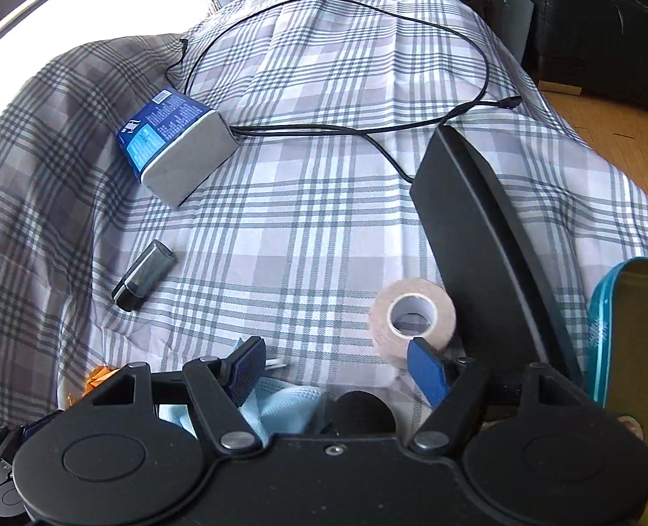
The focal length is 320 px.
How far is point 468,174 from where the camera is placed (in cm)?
15.9

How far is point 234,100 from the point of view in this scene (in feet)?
1.214

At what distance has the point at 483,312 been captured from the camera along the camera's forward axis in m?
0.157

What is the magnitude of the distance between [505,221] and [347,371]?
0.414 feet

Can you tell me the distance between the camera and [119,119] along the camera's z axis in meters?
0.355

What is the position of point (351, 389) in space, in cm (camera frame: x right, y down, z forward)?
(1.6, 7.7, 19.0)

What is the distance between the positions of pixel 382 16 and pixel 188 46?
1.145ft

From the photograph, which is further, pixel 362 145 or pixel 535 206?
pixel 362 145

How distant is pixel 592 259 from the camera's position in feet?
0.640

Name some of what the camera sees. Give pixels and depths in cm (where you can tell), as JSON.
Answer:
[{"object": "beige bandage roll", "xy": [412, 319]}, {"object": "black foam ball", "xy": [362, 411], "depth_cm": 15.5}, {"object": "black slab", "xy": [483, 253], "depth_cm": 15.3}, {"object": "cable", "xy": [333, 130]}, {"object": "open teal-rimmed tin", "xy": [606, 332], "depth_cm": 13.8}]

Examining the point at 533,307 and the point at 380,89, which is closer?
the point at 533,307

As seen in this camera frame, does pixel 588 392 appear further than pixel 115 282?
No

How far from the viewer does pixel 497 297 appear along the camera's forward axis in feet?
0.473

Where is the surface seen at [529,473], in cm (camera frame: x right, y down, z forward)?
(3.5, 3.6, 4.0)

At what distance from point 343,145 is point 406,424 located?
22.8 cm

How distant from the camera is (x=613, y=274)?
0.148m

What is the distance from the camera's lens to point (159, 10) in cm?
75.2

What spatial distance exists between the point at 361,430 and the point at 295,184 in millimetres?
199
